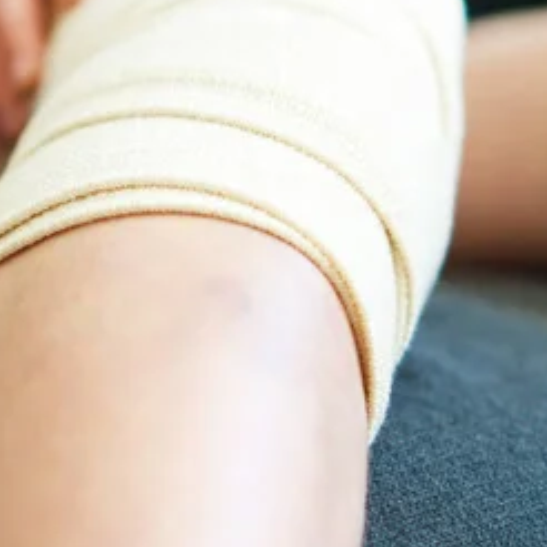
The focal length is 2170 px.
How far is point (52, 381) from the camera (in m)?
0.465
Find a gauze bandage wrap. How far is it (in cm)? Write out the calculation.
Location: (259, 107)
Edge pixels: (23, 138), (459, 85)
Span in the image = √((459 - 23)² + (138 - 85)²) = 439 px
Real span ≈ 10.5 cm
Distance = focal length × real span / span in the image = 2170 × 10.5 / 439 = 51.9 cm
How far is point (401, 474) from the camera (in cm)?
52.9
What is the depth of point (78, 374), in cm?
46.4
